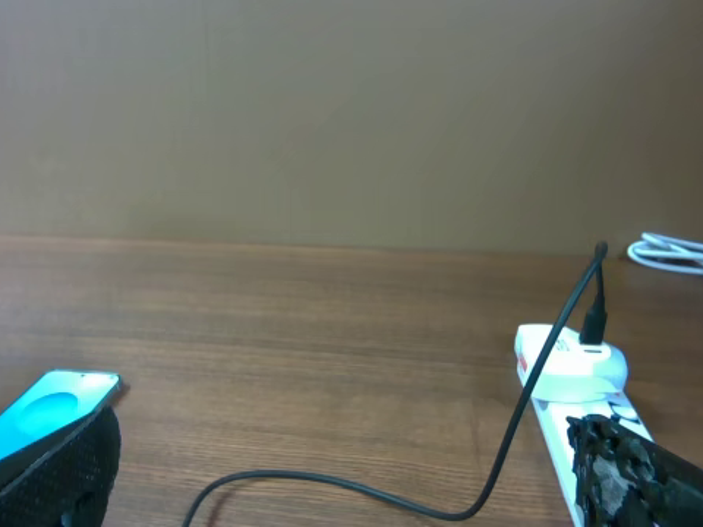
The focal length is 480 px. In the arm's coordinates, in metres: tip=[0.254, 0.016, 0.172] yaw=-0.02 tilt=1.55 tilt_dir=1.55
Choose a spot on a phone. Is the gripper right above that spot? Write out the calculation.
Phone: pixel (68, 394)
Going straight down, the gripper lands: below the image
Offset right in the image ≈ -0.217 m
Offset up in the image ≈ 0.212 m
Image right, in the arm's axes = (cos(yaw), sin(yaw)) = (cos(-0.02), sin(-0.02)) = (1.000, -0.020)
Image up, in the arm's axes = (-sin(yaw), cos(yaw)) = (0.020, 1.000)
Move = offset right × image right + offset up × image up = -0.217 × (1.000, -0.020) + 0.212 × (0.020, 1.000) = (-0.213, 0.216) m
New position = tip + move = (0.254, 0.016) + (-0.213, 0.216) = (0.041, 0.232) m
Distance to move = √((-0.213)² + 0.216²) = 0.303 m
Lined up (within 0.02 m)? 0.303 ≥ 0.02, so no
